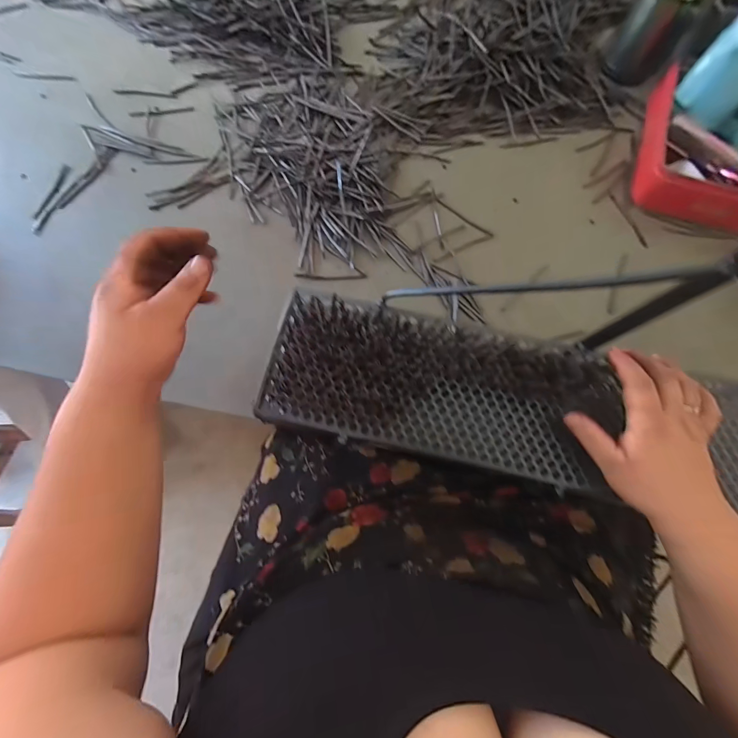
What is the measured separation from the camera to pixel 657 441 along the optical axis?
0.275 m

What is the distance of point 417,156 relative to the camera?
19.57 inches

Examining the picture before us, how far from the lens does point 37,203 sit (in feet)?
1.520

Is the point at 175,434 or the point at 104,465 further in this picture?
the point at 175,434

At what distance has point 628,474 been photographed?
28.7 centimetres

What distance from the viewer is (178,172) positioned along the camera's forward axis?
49.5 centimetres

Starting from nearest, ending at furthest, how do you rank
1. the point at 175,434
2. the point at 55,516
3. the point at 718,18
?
the point at 55,516 → the point at 718,18 → the point at 175,434

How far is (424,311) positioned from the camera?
443 millimetres

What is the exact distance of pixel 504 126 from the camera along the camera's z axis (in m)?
0.510

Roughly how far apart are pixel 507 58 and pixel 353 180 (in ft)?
1.045

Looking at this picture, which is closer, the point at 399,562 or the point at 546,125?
the point at 399,562

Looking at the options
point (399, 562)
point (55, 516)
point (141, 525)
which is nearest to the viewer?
point (55, 516)

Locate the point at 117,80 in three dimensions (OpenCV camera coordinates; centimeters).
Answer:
(-40.5, -46.6, 53.2)

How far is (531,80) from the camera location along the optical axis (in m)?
0.499

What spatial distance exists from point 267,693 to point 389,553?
15.9 cm

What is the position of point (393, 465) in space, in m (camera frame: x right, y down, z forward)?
(0.032, 0.127, 0.433)

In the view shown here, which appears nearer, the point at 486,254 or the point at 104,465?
the point at 104,465

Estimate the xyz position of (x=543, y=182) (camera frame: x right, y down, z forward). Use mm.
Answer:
(259, -278, 490)

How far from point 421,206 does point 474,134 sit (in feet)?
0.522

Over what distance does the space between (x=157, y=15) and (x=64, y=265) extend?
49.3cm

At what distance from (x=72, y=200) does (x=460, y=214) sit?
0.557 metres

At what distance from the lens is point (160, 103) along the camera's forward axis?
526 mm

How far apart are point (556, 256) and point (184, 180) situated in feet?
1.825
